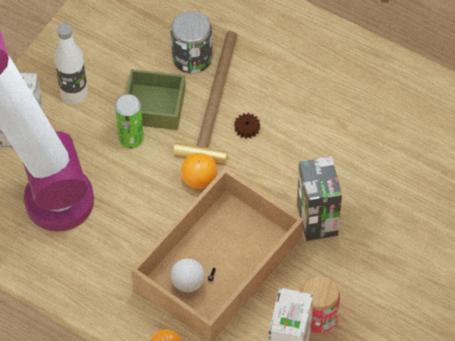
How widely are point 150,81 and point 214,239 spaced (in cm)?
40.5

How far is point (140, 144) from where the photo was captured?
11.327ft

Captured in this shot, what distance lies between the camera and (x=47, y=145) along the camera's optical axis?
3137 mm

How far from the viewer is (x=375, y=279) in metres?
3.29

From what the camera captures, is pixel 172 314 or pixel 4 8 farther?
pixel 4 8

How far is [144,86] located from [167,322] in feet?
1.87

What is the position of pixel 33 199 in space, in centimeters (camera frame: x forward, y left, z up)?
(324.4, 38.5, -5.7)

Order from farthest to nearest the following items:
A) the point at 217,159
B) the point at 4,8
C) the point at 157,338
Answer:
1. the point at 4,8
2. the point at 217,159
3. the point at 157,338

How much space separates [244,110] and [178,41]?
0.672 ft

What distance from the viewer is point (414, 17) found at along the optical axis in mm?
4421

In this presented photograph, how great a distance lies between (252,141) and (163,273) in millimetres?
367

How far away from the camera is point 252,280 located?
3.21m

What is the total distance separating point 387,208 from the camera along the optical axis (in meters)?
3.37

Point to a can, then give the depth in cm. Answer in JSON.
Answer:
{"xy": [129, 121], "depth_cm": 336.0}

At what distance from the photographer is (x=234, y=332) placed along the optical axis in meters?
3.23

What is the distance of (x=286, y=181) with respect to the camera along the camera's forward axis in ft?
11.18

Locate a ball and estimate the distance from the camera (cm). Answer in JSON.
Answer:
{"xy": [187, 275], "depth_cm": 322.0}

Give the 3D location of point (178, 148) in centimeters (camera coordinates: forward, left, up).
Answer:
(342.4, 10.2, 4.5)

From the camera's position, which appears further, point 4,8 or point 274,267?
point 4,8
